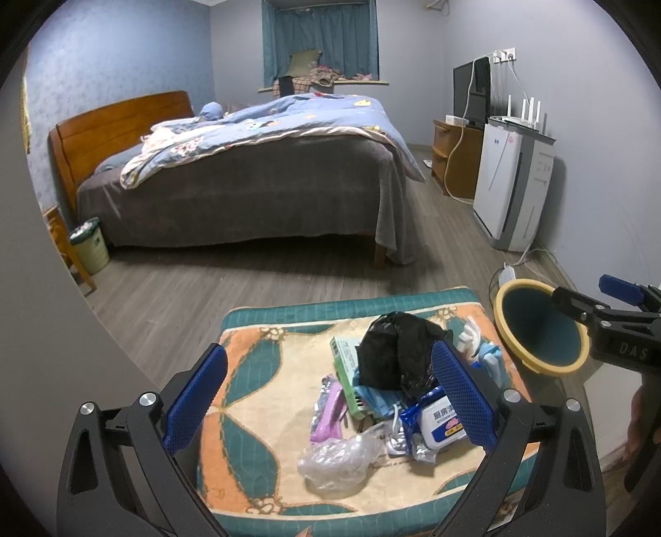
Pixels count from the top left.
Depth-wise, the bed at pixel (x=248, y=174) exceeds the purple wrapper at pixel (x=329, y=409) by 21 inches.
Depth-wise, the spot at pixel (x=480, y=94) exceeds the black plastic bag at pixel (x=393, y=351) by 29 inches.
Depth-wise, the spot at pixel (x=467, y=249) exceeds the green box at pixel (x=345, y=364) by 28 inches.
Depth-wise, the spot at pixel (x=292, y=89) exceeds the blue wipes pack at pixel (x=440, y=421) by 91 inches.
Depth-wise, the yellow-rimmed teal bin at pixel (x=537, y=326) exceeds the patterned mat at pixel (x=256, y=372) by 4 inches.
